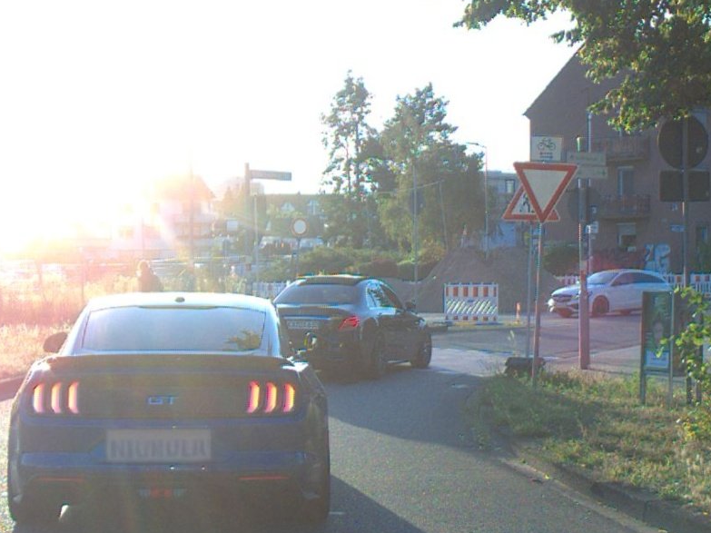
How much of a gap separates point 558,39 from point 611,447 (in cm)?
604

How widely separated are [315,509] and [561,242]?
229 ft

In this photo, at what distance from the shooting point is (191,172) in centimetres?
3254

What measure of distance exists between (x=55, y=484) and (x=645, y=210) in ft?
220

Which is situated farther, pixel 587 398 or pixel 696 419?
pixel 587 398

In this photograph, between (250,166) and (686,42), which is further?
(250,166)

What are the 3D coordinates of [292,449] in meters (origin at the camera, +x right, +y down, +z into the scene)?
(-0.34, 0.97, 8.16)

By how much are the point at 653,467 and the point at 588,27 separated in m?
6.56

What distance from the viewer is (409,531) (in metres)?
8.91

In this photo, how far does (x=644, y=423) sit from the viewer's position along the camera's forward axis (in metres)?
13.9

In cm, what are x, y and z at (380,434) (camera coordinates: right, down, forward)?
(25, 155, 1419)

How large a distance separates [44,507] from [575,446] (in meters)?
5.00

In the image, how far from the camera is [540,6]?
15.5 meters

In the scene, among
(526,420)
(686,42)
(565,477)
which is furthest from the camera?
(686,42)

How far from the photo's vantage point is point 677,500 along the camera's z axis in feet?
30.2

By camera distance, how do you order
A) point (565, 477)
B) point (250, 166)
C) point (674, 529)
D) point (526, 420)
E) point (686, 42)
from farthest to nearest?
point (250, 166)
point (686, 42)
point (526, 420)
point (565, 477)
point (674, 529)

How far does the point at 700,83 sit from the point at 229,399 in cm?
898

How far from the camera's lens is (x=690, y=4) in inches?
381

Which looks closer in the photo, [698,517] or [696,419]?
[698,517]

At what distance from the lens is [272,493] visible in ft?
27.2

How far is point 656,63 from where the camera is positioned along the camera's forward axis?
15.8 metres

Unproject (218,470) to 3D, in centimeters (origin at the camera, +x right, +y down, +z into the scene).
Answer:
(-74, 105, 800)

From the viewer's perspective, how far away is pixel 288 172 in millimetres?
31119
